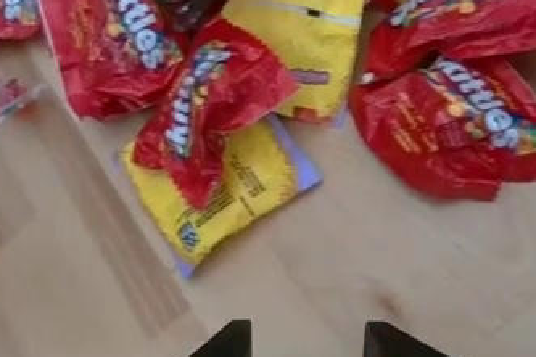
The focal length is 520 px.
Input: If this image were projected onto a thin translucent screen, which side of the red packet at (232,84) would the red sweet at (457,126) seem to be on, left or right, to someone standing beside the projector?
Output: right
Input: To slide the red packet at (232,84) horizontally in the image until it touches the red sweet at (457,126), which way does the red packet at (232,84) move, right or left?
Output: right
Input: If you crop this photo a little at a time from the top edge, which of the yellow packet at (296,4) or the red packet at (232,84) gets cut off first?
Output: the yellow packet
